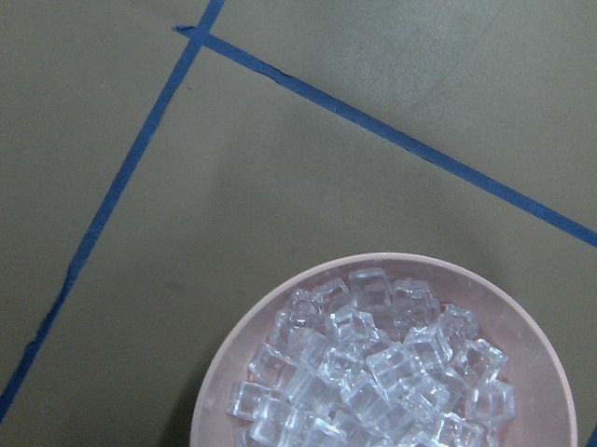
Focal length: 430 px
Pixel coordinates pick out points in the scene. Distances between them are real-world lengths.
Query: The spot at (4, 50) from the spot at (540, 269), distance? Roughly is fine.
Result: Approximately 43 centimetres.
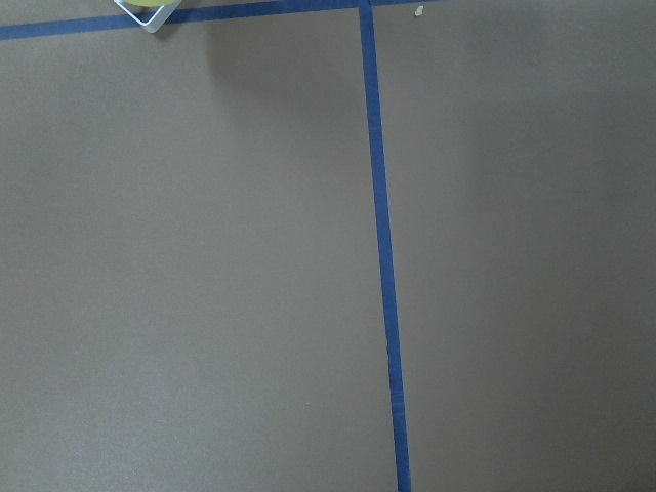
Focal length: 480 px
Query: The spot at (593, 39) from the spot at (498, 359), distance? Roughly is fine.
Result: Approximately 25 centimetres.
